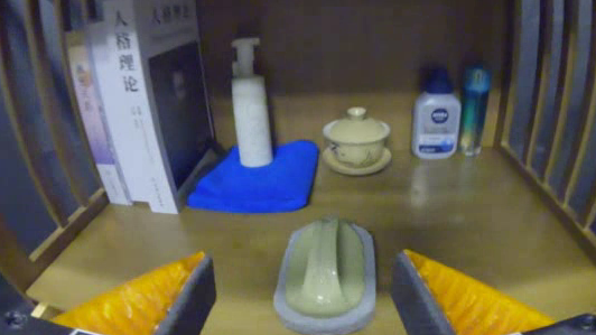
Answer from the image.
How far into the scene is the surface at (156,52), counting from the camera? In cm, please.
32.1 cm
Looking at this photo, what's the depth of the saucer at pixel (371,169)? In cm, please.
42.4 cm
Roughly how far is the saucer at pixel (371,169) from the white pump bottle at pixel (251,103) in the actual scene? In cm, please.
17.0 cm
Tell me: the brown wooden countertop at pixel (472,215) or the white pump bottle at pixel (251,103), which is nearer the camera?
The brown wooden countertop
